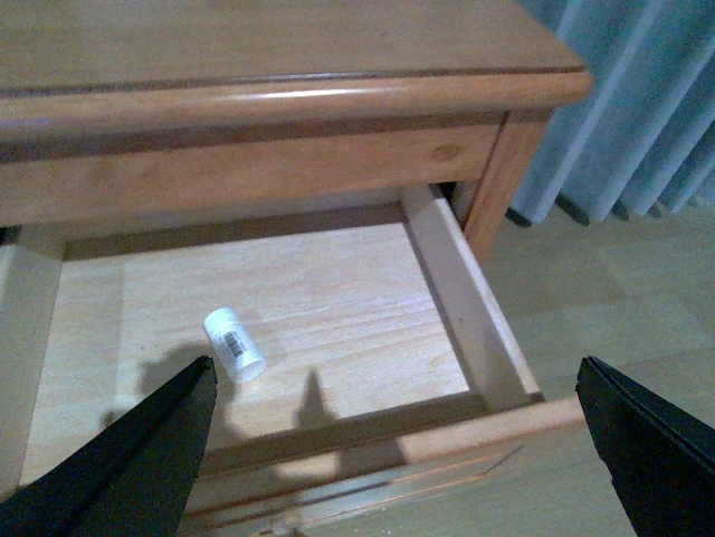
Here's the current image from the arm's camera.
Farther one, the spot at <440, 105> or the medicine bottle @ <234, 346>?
The medicine bottle @ <234, 346>.
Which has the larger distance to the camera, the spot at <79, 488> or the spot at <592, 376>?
The spot at <592, 376>.
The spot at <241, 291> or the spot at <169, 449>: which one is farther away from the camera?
The spot at <241, 291>.
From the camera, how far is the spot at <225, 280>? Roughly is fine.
40 cm.
